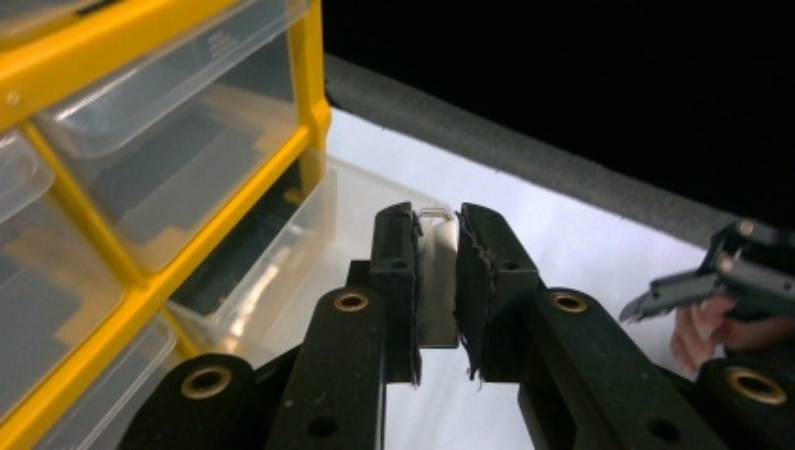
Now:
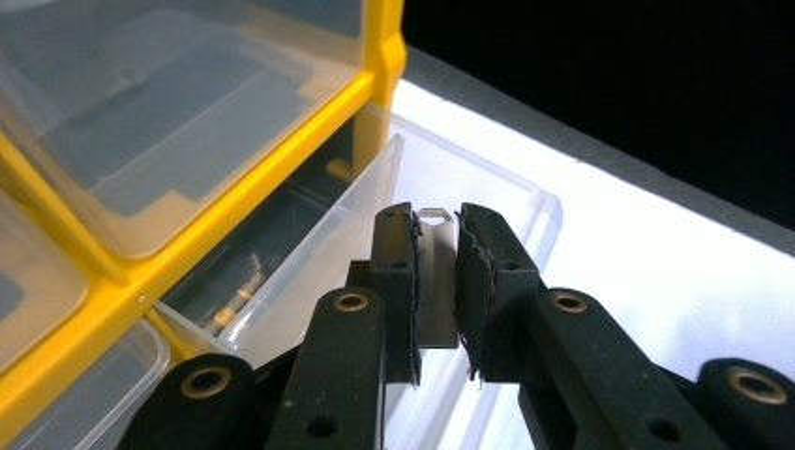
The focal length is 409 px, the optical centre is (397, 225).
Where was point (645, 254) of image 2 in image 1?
[551, 243]
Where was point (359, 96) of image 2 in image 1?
[299, 144]
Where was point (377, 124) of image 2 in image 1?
[316, 163]
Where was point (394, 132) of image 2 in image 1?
[329, 167]
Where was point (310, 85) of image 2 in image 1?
[261, 142]
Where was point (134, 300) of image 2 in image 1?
[152, 300]
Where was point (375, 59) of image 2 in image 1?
[308, 118]
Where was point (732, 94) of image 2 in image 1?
[648, 97]
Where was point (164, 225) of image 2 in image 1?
[168, 249]
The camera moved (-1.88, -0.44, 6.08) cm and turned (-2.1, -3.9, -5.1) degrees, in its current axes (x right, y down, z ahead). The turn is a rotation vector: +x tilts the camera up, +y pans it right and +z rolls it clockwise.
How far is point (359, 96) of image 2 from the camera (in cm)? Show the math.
Match in image 1: (299, 144)
Lens distortion: small
With the camera's turn undone = (299, 144) rotated by (2.1, 3.9, 5.1) degrees = (335, 122)
Disparity in y = 122 - 96 = 26 px
Pixels from centre = 122 - 225 = -103 px
Depth = (focal length · move down - pixels from centre · move ahead) / disparity = (409 · (-0.44) - (-103) · 6.08) / 26 = (-179.96 - (-626.24)) / 26 = 446.28 / 26 = 17.2 cm
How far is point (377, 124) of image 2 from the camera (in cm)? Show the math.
Match in image 1: (316, 163)
Lens distortion: small
With the camera's turn undone = (316, 163) rotated by (2.1, 3.9, 5.1) degrees = (351, 143)
Disparity in x = 351 - 377 = -26 px
Pixels from centre = 351 - 397 = -46 px
Depth = (focal length · move right - pixels from centre · move ahead) / disparity = (409 · (-1.88) - (-46) · 6.08) / (-26) = (-768.92 - (-279.68)) / (-26) = -489.24 / (-26) = 18.8 cm
